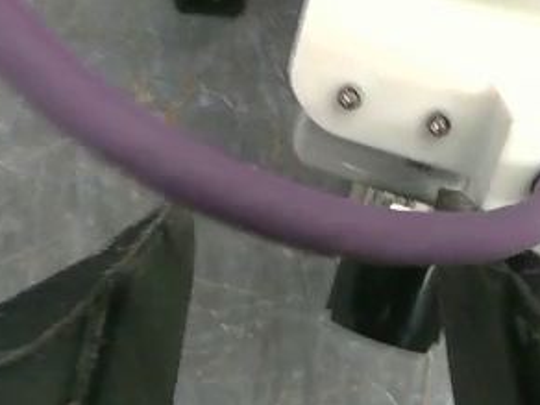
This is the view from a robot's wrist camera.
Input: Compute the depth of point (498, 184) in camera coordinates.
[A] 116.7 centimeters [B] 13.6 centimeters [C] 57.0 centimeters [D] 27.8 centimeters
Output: B
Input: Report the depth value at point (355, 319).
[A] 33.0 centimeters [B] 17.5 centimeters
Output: B
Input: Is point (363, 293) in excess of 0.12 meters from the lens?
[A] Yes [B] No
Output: A
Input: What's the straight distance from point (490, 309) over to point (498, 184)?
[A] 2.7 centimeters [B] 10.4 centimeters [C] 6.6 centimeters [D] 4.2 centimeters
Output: D
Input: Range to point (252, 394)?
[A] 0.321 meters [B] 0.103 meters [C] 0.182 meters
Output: A
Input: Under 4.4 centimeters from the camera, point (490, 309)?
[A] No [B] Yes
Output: A
